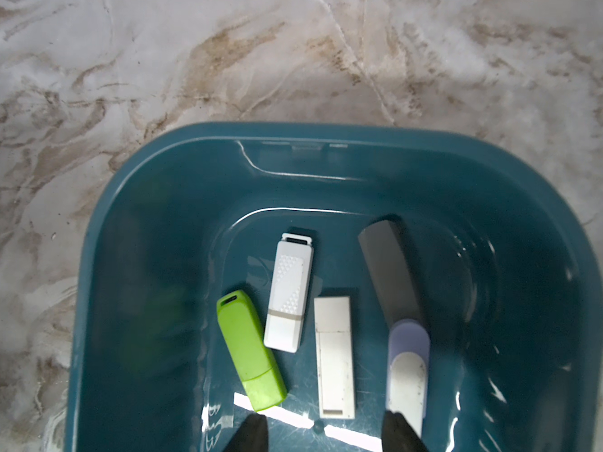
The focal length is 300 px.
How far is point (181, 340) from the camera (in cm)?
15.6
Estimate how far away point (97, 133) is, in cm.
18.2
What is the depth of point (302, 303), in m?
0.15
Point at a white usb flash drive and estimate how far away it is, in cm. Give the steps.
Pixel: (292, 268)
Opposite edges: (271, 290), (306, 295)
Apparent size = √((306 − 271)² + (295 − 290)²) = 35 px
True size ≈ 1.8 cm
Distance = focal length × true size / apparent size = 300 × 1.8 / 35 = 15.4 cm
